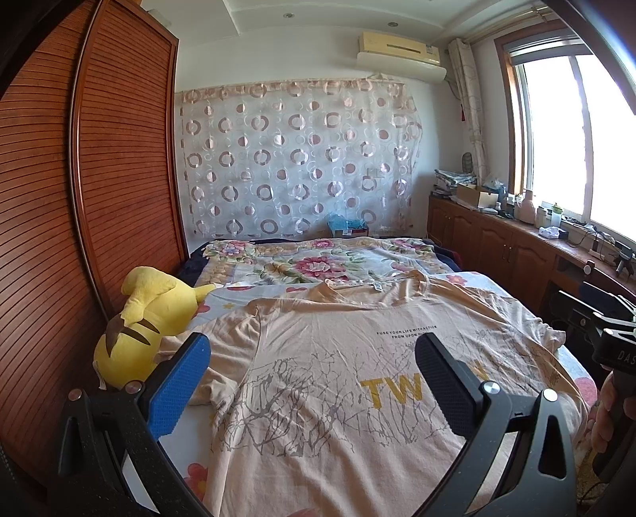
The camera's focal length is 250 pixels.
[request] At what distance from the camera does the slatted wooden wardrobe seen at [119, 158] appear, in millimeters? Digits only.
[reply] 641
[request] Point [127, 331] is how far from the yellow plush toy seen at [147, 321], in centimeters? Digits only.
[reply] 6.9
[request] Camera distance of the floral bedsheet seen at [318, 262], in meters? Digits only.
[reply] 1.262
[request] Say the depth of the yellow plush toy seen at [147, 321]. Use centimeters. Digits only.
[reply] 49.4
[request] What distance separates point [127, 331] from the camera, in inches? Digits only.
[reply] 16.8
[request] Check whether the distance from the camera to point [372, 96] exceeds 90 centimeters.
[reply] Yes
